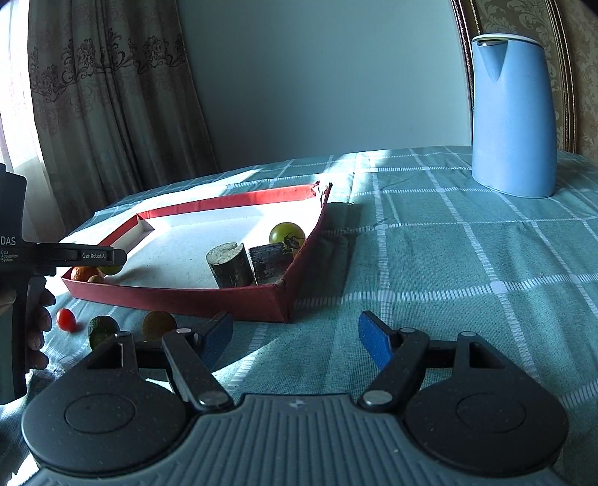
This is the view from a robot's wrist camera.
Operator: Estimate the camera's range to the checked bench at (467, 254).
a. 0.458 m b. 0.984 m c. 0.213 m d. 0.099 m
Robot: c.
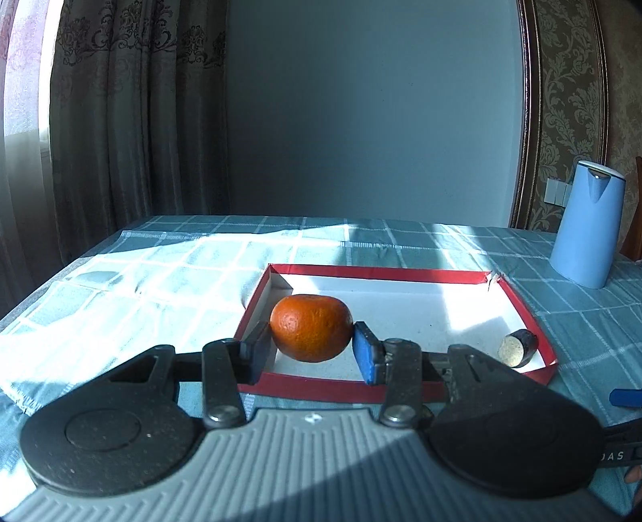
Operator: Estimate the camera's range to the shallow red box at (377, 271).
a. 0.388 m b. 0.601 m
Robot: a.
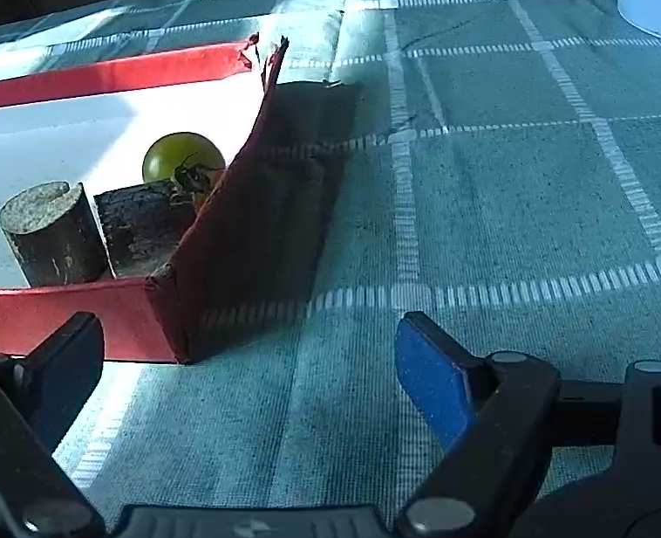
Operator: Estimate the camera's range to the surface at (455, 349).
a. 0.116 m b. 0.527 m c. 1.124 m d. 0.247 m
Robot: a.
